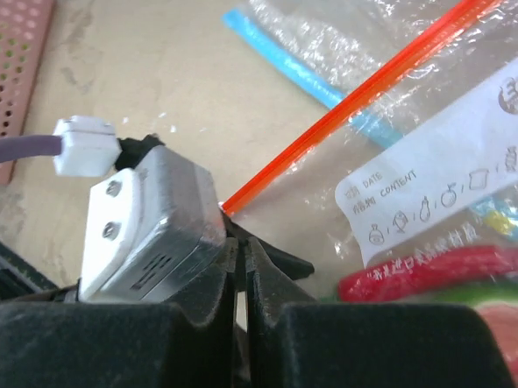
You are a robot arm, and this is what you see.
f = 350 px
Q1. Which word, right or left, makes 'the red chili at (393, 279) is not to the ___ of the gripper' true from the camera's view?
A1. Left.

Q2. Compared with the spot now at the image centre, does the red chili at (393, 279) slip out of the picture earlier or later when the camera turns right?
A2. Later.

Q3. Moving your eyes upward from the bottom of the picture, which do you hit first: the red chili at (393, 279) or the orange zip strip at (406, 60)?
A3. The red chili.

